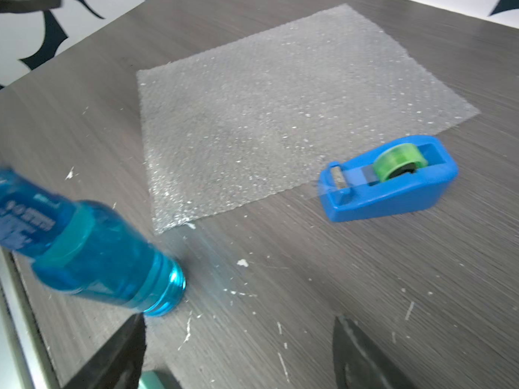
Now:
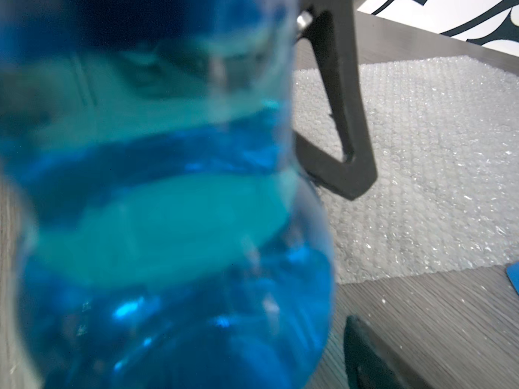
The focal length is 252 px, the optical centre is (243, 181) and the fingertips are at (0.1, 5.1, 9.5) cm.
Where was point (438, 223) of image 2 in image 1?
[283, 160]
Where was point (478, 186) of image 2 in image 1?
[314, 130]
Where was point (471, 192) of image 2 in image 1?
[309, 136]
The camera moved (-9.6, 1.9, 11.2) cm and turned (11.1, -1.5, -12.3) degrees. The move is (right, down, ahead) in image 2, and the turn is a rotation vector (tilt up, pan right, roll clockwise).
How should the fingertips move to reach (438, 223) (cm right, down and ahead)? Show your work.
In image 1: (283, 160)
Lens distortion: small
Corrected for the turn = (283, 160) rotated by (-11.1, 1.5, 12.3) degrees = (288, 218)
Disparity in x = 288 - 438 = -150 px
Pixels from centre = 288 - 243 = 45 px
Depth = (focal length · move right - pixels from centre · move ahead) / disparity = (252 · (-9.6) - 45 · 11.2) / (-150) = (-2419.2 - 504) / (-150) = -2923.2 / (-150) = 19.5 cm
Right of the camera ≈ 15.2 cm
Down from the camera ≈ 3.0 cm
From the fingertips = (right, down, depth) - fingertips = (15.2, 3.0, 19.5) - (0.1, 5.1, 9.5) = (15.1, -2.1, 10.0) cm
Between the fingers? no
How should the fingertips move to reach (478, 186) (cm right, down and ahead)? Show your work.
In image 1: (314, 130)
Lens distortion: small
Corrected for the turn = (314, 130) rotated by (-11.1, 1.5, 12.3) degrees = (324, 196)
Disparity in x = 324 - 478 = -154 px
Pixels from centre = 324 - 243 = 81 px
Depth = (focal length · move right - pixels from centre · move ahead) / disparity = (252 · (-9.6) - 81 · 11.2) / (-154) = (-2419.2 - 907.2) / (-154) = -3326.4 / (-154) = 21.6 cm
Right of the camera = (x - centre x) · depth / focal length = (478 - 243) · 21.6 / 252 = 20.1 cm
Down from the camera = (y - centre y) · depth / focal length = (186 - 181) · 21.6 / 252 = 0.4 cm
From the fingertips = (right, down, depth) - fingertips = (20.1, 0.4, 21.6) - (0.1, 5.1, 9.5) = (20.0, -4.7, 12.1) cm
Between the fingers? no
